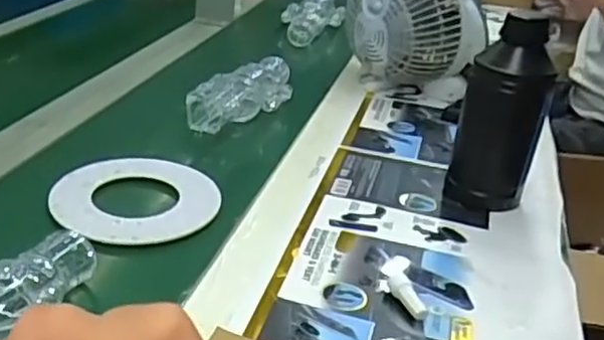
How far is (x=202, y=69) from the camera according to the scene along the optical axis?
1280 millimetres

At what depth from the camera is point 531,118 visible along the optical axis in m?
0.796

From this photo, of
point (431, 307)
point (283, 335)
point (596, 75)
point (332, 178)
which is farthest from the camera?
point (596, 75)

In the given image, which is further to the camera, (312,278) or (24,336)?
(312,278)

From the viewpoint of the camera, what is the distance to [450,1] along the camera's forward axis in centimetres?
107.4

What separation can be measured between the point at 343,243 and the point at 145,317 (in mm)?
583

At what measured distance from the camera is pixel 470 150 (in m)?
0.821

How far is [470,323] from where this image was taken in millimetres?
638

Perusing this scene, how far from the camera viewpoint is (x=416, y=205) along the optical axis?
82.7cm

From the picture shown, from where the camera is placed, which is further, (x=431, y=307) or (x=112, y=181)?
(x=112, y=181)

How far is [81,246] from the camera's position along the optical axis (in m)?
0.615

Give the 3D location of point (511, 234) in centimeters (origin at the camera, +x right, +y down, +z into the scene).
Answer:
(22.7, 7.2, 78.8)

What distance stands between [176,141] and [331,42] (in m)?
0.575

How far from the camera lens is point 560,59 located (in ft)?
6.127

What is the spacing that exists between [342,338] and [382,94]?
644 millimetres

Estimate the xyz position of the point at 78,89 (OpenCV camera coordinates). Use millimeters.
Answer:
(-358, -131, 1047)

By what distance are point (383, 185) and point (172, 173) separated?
262 millimetres

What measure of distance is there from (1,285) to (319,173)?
0.459 meters

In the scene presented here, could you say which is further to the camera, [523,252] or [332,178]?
[332,178]

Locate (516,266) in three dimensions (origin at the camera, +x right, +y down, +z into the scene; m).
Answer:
(0.213, 0.097, 0.721)

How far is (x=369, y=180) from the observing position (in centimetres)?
86.3

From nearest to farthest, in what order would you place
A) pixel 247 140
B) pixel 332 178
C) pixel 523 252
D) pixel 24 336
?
pixel 24 336
pixel 523 252
pixel 332 178
pixel 247 140

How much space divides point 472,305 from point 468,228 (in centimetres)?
14.3
